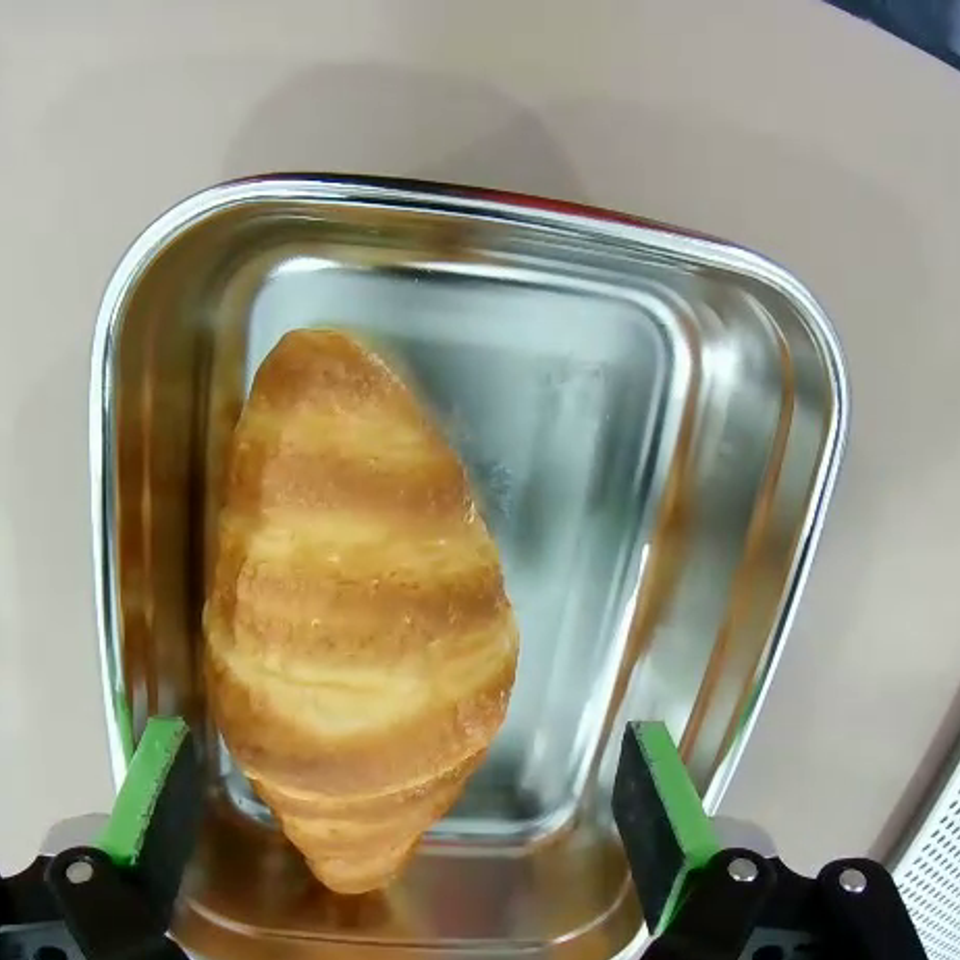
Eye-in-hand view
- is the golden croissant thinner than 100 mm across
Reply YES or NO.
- YES
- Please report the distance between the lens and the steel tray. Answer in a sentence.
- The steel tray appears at a camera distance of 134 mm.
